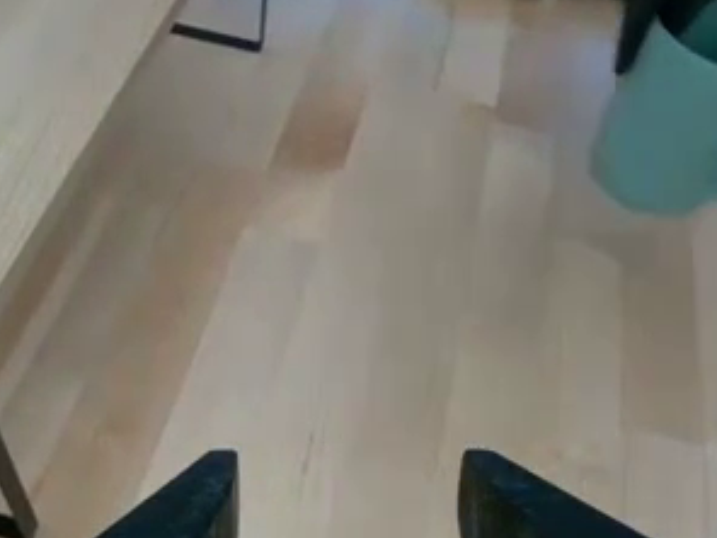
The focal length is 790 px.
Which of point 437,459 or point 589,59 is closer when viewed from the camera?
point 437,459

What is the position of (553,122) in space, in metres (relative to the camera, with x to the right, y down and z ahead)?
(0.143, -0.107, 0.615)

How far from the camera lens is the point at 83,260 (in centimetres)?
45.6

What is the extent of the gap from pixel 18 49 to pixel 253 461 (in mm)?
223

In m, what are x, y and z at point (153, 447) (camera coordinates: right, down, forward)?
(-0.105, 0.091, 0.386)

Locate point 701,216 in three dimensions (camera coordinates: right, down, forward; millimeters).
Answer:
(234, -34, 572)

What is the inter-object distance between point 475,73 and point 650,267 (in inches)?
8.22

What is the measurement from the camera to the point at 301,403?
1.375ft

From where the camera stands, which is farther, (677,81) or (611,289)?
(611,289)

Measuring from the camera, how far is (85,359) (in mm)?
412

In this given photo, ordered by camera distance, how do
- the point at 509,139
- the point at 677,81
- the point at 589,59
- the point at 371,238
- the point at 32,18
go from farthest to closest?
the point at 589,59 > the point at 509,139 > the point at 371,238 > the point at 677,81 > the point at 32,18

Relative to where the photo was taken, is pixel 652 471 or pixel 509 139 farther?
pixel 509 139

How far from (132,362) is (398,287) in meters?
0.167

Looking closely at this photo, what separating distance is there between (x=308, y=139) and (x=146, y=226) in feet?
0.454

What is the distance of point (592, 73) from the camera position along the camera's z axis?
66.2cm

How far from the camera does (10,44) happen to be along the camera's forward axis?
0.340 metres

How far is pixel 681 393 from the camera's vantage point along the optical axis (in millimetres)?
469

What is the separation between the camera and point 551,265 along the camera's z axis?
51.9 cm

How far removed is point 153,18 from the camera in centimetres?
36.9

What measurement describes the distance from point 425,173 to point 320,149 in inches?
2.90

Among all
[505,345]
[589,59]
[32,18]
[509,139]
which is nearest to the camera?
[32,18]

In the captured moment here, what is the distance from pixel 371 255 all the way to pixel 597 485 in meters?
0.187

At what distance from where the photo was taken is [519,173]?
0.572 m
